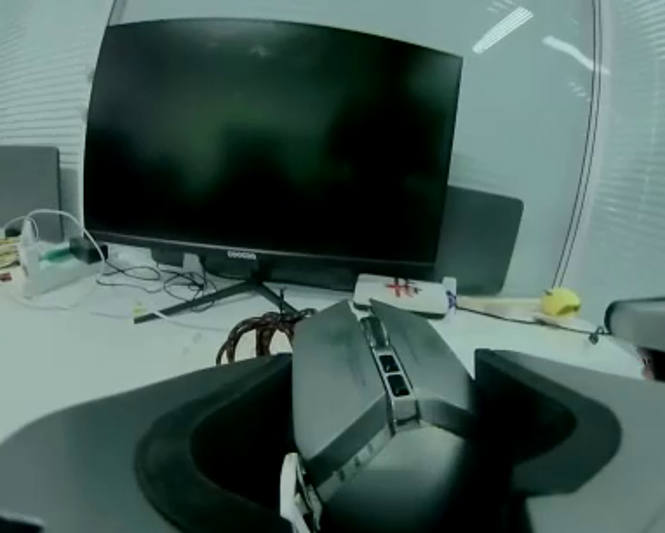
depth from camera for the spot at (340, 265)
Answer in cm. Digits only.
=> 41.7
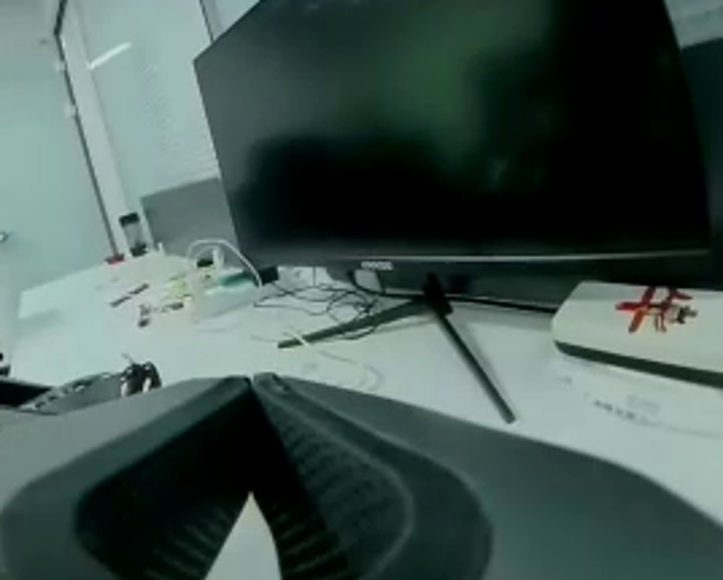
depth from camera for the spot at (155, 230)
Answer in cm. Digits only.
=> 144.0
